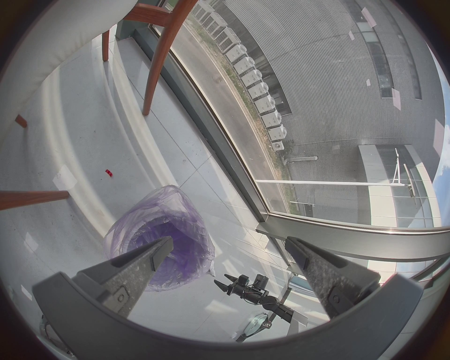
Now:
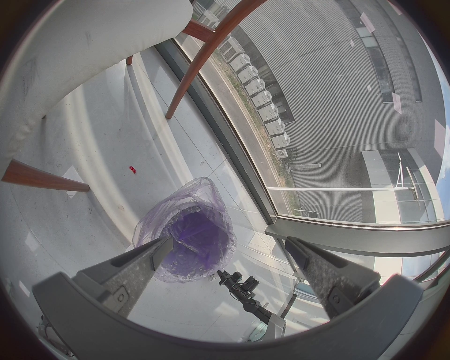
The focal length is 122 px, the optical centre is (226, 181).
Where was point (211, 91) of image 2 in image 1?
[194, 82]
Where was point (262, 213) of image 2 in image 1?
[252, 210]
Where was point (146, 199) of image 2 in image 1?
[124, 202]
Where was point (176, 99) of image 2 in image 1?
[149, 93]
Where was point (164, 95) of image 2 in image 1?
[142, 90]
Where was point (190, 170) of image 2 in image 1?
[171, 170]
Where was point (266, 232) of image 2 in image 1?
[257, 230]
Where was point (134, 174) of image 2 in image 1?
[111, 178]
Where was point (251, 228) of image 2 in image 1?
[240, 225]
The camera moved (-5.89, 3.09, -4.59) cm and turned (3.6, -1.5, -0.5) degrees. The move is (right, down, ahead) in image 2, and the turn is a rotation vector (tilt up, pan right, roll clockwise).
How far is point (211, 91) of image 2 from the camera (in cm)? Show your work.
In image 1: (194, 82)
Lens distortion: too large to triangulate
Estimated depth: about 53.8 cm
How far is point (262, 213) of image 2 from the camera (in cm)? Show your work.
In image 1: (252, 210)
Lens distortion: small
With the camera's turn undone = (252, 210) rotated by (-3.6, 1.5, 0.5) degrees = (256, 219)
Shift in x = 256 - 262 = -6 px, too small to triangulate
Estimated depth: about 93.9 cm
